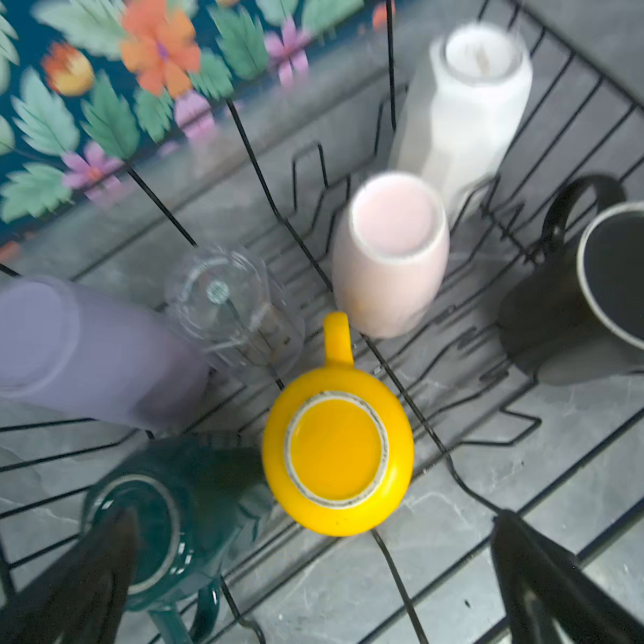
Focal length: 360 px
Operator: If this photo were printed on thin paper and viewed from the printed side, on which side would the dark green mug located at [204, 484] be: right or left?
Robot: left
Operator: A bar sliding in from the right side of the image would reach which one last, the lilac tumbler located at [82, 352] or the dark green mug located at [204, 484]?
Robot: the lilac tumbler
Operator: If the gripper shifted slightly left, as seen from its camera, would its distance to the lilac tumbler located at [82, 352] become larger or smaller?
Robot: smaller
